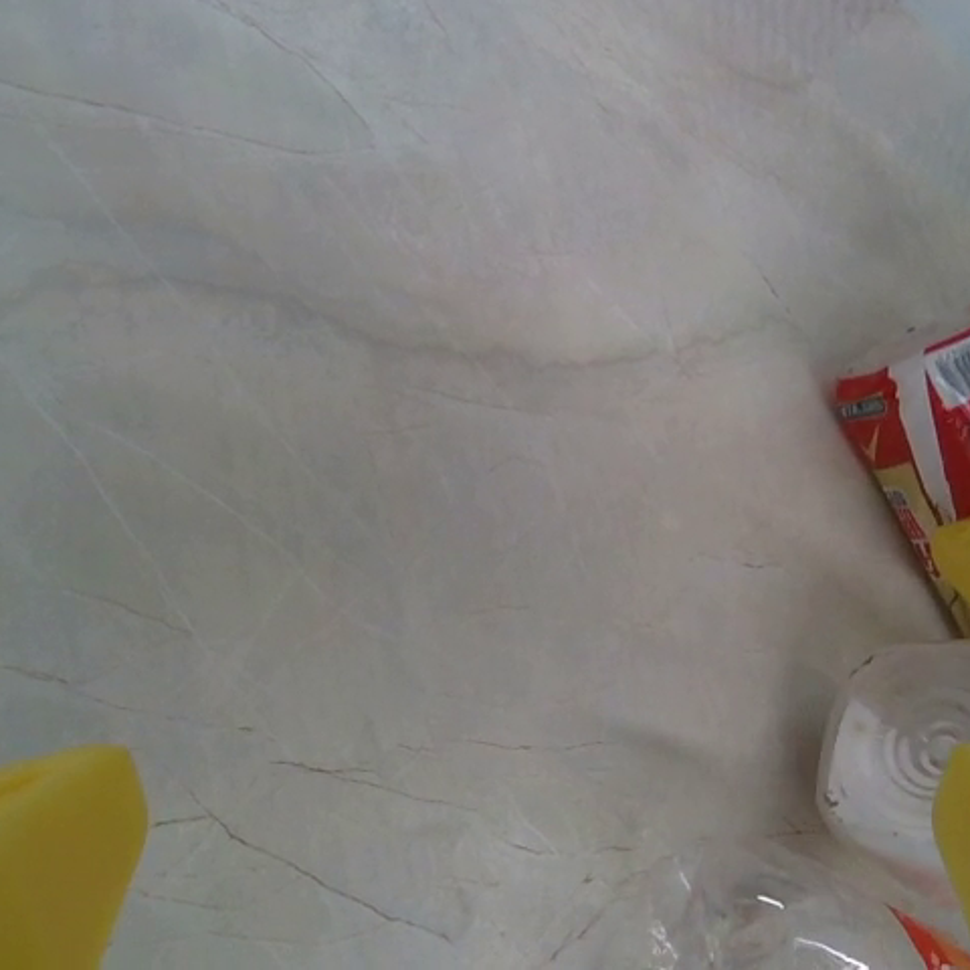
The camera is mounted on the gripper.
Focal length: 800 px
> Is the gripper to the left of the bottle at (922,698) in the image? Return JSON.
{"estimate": true}
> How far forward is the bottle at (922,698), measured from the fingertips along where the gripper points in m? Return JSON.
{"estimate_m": 0.10}
